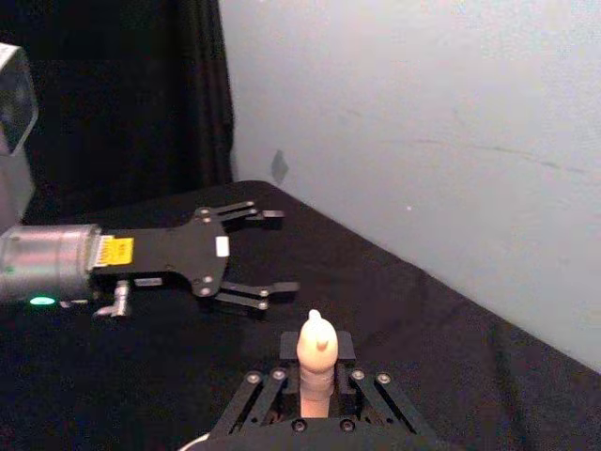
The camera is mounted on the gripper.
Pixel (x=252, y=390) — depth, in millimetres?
Roughly 123 mm
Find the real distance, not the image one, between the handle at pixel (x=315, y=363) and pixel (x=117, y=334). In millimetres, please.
Roughly 318 mm
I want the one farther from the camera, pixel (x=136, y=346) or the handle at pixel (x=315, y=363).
Pixel (x=136, y=346)
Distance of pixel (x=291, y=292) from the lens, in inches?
Roughly 10.8 in
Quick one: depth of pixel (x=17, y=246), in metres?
Roughly 0.246 m
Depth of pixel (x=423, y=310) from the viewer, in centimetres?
Roughly 41.4 cm
